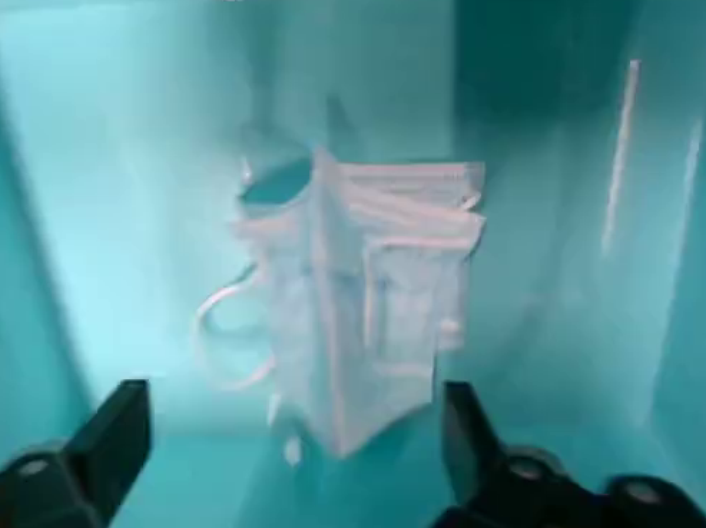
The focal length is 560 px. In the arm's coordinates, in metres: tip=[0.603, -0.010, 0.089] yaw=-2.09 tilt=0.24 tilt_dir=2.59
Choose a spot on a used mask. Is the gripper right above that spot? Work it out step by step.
Used mask: at (348, 292)
Where the gripper would land: (313, 271)
Error right in the picture ~ 0.014 m
Error up in the picture ~ -0.010 m
Picture right, in the arm's axes = (cos(yaw), sin(yaw)) = (cos(-2.09), sin(-2.09)) = (-0.496, -0.868)
Picture up, in the arm's axes = (-sin(yaw), cos(yaw)) = (0.868, -0.496)
Move = error right * picture right + error up * picture up = 0.014 * (-0.496, -0.868) + (-0.010) * (0.868, -0.496) = (-0.016, -0.007) m
Goal = tip + move = (0.603, -0.010) + (-0.016, -0.007) = (0.587, -0.017) m
Length of the move = sqrt((-0.016)**2 + (-0.007)**2) = 0.017 m
Lined up (within 0.02 m)? 0.017 < 0.02, so yes
